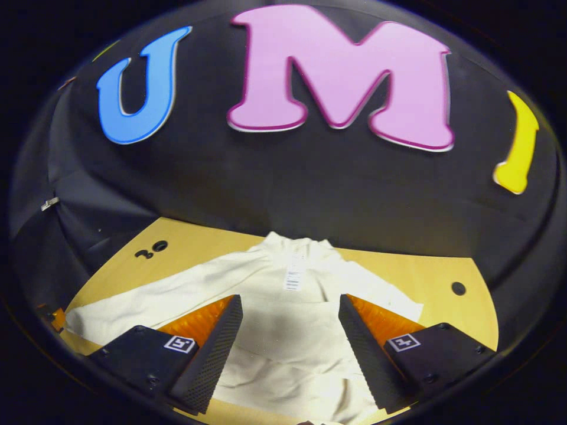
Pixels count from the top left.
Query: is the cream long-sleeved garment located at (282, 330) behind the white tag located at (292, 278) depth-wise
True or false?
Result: false
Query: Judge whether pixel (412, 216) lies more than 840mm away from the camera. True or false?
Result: false
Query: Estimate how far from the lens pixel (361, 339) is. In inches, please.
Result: approximately 3.1in
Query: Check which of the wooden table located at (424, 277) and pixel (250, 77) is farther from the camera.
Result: the wooden table located at (424, 277)
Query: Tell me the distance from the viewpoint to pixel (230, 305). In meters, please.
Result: approximately 0.124m
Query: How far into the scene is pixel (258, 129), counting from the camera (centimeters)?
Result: approximately 28.5cm
